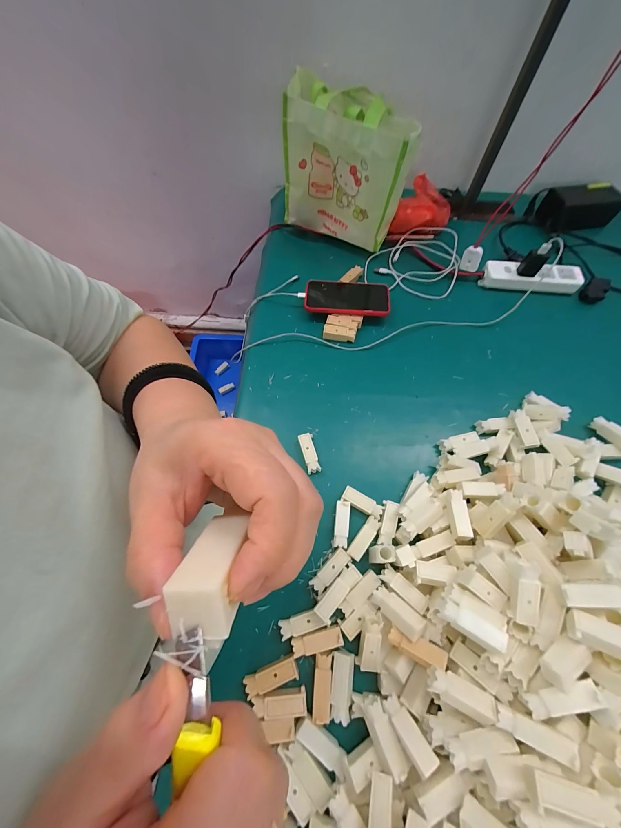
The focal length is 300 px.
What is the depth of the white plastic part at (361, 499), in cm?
43.6
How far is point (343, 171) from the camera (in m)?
0.57
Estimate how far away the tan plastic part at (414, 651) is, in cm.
33.4
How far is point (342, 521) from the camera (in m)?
0.42
